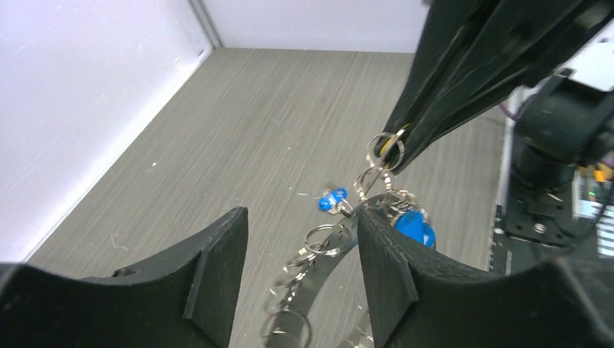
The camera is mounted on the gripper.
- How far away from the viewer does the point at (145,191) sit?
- approximately 0.582 metres
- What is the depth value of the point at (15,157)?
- approximately 0.533 metres
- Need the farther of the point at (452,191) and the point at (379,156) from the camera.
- the point at (452,191)
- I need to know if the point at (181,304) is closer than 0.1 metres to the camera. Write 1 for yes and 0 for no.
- 1
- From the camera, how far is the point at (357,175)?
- approximately 0.493 metres
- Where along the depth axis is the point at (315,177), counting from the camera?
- approximately 0.510 metres
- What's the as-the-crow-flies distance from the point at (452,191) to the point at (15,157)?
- approximately 0.714 metres
